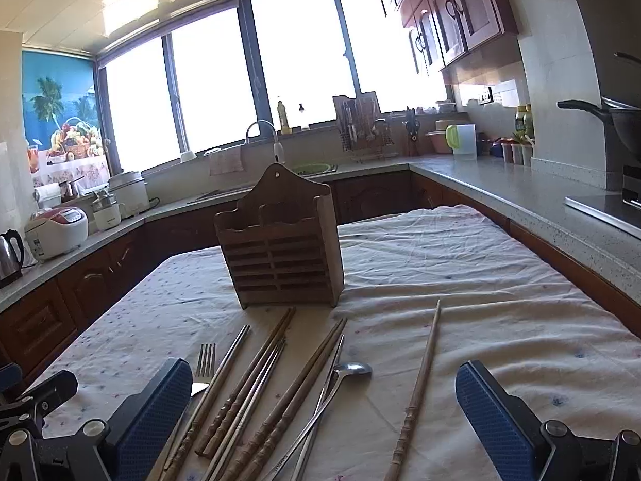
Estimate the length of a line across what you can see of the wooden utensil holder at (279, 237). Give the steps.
Actual span ≈ 18.7 cm
Opposite edges: (267, 168), (286, 303)
Span in the image = √((286 - 267)² + (303 - 168)²) = 136 px
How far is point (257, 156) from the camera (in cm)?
191.0
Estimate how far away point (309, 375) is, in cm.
28.1
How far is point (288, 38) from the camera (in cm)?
178.7
